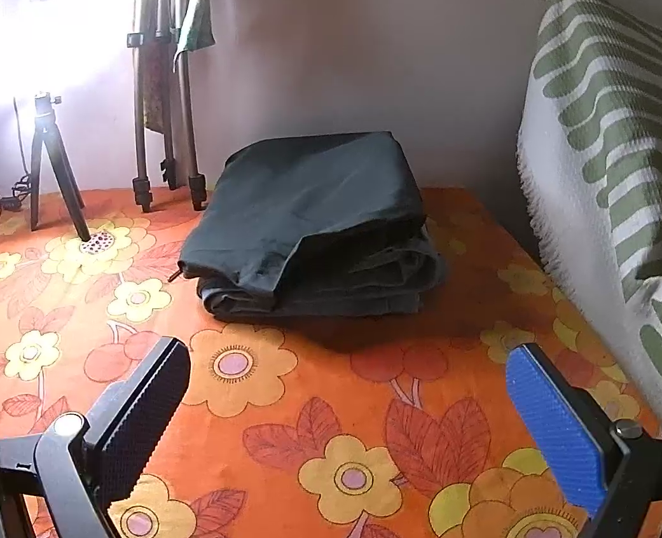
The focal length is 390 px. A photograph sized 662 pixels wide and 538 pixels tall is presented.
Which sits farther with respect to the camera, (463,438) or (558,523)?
(463,438)

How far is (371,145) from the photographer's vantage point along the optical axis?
447mm

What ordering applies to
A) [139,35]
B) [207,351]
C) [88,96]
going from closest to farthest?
1. [207,351]
2. [139,35]
3. [88,96]

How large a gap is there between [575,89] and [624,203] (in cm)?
19.0

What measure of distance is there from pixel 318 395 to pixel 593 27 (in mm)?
585

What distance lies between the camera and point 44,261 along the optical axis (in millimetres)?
408

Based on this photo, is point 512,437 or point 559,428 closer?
point 559,428

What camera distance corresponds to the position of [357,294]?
0.372m

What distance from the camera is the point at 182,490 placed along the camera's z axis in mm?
224

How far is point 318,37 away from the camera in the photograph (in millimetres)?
494

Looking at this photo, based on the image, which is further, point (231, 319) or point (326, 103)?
point (326, 103)

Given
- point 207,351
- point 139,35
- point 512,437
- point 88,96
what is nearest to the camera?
point 512,437

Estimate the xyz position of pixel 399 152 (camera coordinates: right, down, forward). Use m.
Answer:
(0.075, -0.128, 0.413)

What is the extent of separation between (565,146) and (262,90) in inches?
17.79

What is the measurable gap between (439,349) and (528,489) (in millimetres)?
157

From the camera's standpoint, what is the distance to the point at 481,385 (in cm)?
31.5

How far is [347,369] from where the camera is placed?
32.8 centimetres

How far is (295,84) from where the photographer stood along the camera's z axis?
1.756ft

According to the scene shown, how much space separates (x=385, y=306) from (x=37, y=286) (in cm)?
40.1

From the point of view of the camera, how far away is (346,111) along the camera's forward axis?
566 mm

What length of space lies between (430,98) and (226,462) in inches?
21.98

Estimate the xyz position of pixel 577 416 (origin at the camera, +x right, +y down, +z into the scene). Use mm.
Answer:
(54, 34, 70)

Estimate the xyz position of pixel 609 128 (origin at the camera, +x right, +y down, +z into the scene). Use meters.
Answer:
(0.360, -0.174, 0.387)
